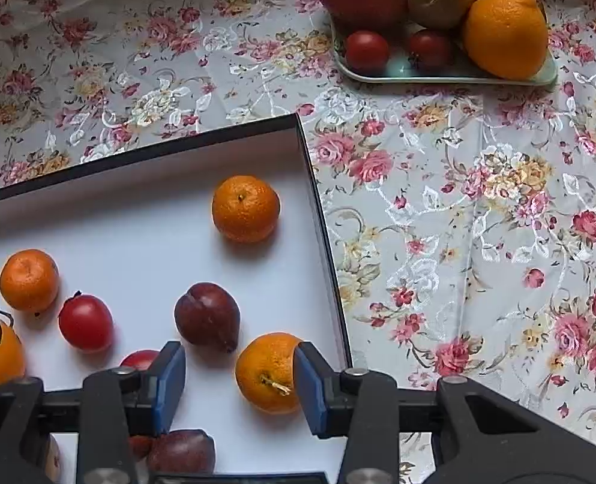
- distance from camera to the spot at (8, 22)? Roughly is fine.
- Along the camera's viewing axis, the spot at (8, 22) is 0.30 metres out.
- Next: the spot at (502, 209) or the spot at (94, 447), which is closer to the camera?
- Weighing the spot at (502, 209) against the spot at (94, 447) for camera distance, the nearer is the spot at (94, 447).
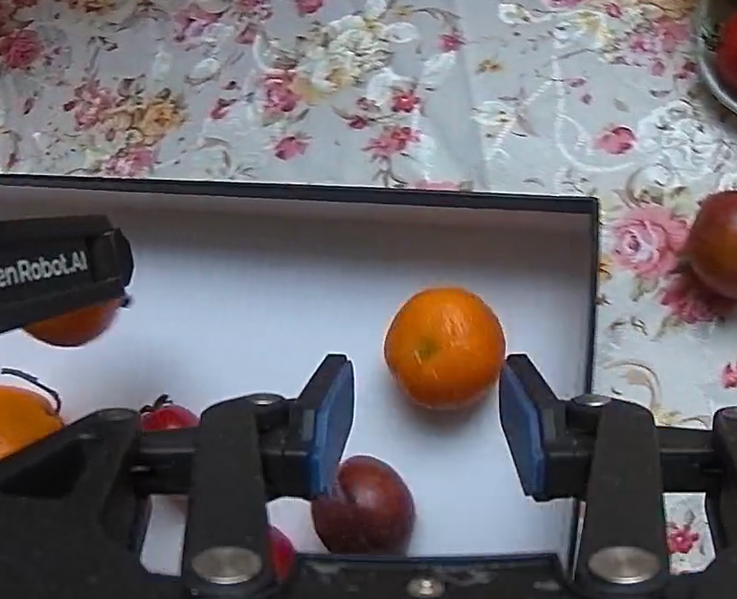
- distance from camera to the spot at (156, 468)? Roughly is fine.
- Along the camera's viewing axis, the spot at (156, 468) is 0.09 metres out.
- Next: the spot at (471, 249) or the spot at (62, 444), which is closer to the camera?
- Weighing the spot at (471, 249) against the spot at (62, 444) for camera distance, the nearer is the spot at (62, 444).
